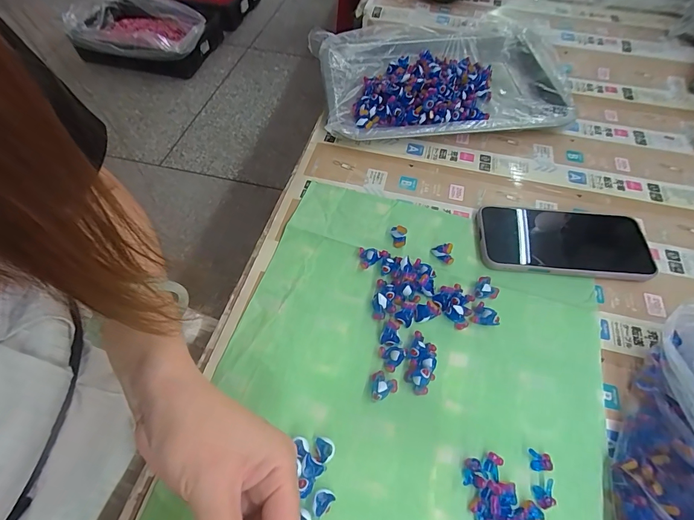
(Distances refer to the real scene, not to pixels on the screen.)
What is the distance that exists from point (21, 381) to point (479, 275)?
1.205 feet

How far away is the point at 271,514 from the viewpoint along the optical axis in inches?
6.76

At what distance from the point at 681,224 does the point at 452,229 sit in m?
0.255

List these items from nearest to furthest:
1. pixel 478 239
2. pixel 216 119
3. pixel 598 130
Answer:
1. pixel 478 239
2. pixel 598 130
3. pixel 216 119

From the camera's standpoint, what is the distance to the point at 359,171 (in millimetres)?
424

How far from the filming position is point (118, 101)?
1.820 m

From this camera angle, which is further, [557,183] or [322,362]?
[557,183]

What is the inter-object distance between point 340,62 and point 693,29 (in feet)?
1.804

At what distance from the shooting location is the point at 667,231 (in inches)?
15.45

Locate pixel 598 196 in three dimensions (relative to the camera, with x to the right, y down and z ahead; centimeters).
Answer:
(28.5, -7.1, 41.4)

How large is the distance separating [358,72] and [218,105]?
1544mm

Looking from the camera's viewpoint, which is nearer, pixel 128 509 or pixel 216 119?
pixel 128 509

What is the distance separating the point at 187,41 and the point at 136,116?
0.644 meters

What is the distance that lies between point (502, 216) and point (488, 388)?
0.179 meters

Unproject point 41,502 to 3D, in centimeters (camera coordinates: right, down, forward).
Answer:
(-22.5, 17.9, 26.9)

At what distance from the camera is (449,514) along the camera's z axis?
0.247m

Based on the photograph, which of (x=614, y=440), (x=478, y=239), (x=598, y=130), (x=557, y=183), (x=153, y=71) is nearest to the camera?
(x=614, y=440)

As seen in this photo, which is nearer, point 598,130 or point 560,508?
point 560,508

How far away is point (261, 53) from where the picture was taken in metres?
2.286

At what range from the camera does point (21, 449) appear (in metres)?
0.242

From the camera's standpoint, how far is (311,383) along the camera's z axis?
29.1cm

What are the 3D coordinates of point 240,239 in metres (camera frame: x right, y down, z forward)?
(-0.392, -0.074, 1.342)

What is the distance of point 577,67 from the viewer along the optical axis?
573 millimetres
